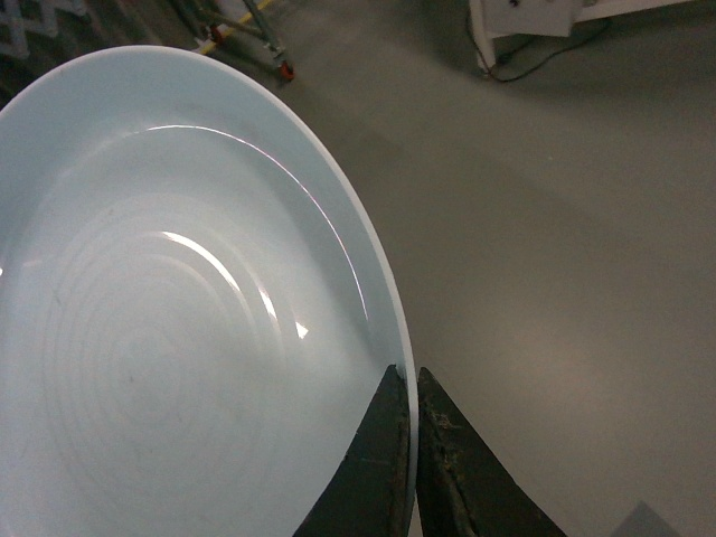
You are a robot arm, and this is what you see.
Which object has the greater depth, the spot at pixel (243, 387) or the spot at pixel (571, 25)?
spot at pixel (571, 25)
Which object has the greater depth, the spot at pixel (154, 281) or the spot at pixel (360, 477)?
spot at pixel (154, 281)
distance camera the spot at pixel (162, 90)
Report lengths in cm. Number only.
12.1
How far into the scene is the spot at pixel (86, 126), counting from the camera (cm)? Number only.
13.5
Estimate how far from the lens the spot at pixel (261, 250) is. Report lengths in cm. Number only.
12.1
